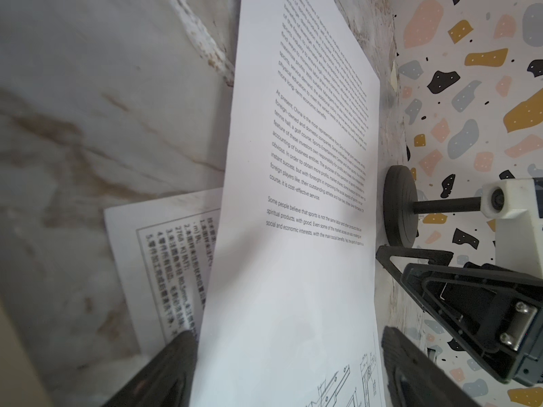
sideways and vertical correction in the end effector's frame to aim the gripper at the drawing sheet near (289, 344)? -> right 0.1cm, down 4.5cm
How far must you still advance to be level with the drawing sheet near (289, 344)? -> 3.2cm
